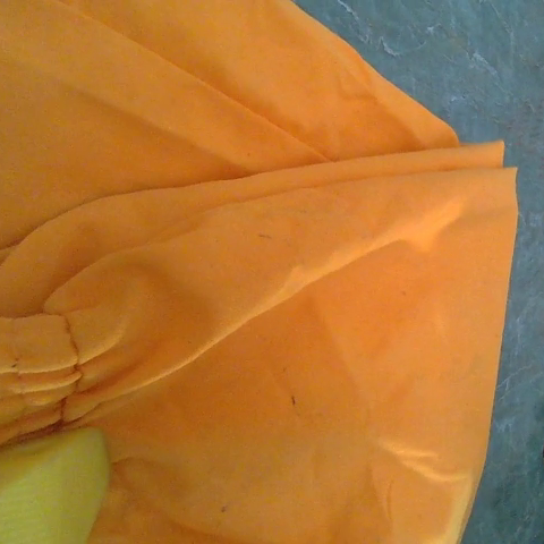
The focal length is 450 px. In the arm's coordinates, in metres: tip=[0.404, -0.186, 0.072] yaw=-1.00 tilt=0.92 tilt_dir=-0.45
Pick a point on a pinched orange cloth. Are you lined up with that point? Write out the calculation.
Pinched orange cloth: pixel (236, 257)
Spot straight below the gripper: (226, 404)
Error right in the picture ≈ 0.002 m
Error up in the picture ≈ 0.039 m
Picture right, in the arm's axes = (cos(yaw), sin(yaw)) = (cos(-1.00), sin(-1.00)) = (0.540, -0.841)
Picture up, in the arm's axes = (-sin(yaw), cos(yaw)) = (0.841, 0.540)
Move = error right × picture right + error up × picture up = 0.002 × (0.540, -0.841) + 0.039 × (0.841, 0.540) = (0.034, 0.019) m
Goal = tip + move = (0.404, -0.186) + (0.034, 0.019) = (0.438, -0.167) m
Length of the move = √(0.034² + 0.019²) = 0.039 m
Lined up (within 0.02 m)? 0.039 ≥ 0.02, so no
